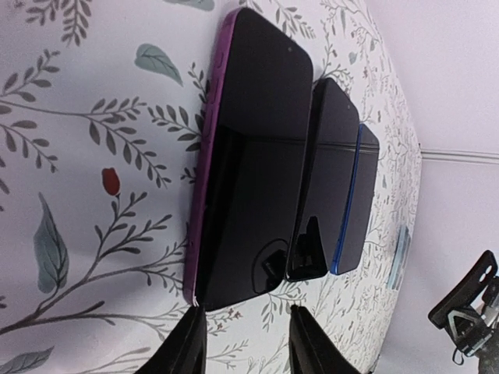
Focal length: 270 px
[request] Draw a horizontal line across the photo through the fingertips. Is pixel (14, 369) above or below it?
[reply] below
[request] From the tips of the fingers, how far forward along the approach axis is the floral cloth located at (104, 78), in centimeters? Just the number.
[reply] 2.3
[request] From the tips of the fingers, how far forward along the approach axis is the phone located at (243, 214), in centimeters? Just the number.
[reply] 4.3
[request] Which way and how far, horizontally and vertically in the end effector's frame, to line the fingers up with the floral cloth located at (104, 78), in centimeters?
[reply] left: 4.9 / up: 8.6
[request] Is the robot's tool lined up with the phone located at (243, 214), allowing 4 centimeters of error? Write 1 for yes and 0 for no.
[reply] 1
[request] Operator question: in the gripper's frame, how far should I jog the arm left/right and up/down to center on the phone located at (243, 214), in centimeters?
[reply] left: 0.2 / up: 2.1
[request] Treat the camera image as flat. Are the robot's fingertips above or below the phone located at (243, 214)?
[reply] below
